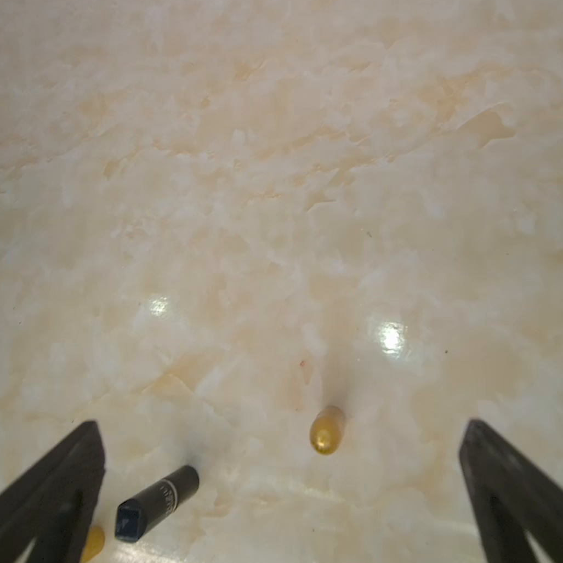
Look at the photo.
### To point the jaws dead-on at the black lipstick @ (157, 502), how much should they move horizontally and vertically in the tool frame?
left by 0.077 meters, down by 0.147 meters

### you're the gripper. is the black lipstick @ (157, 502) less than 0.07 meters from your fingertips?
no

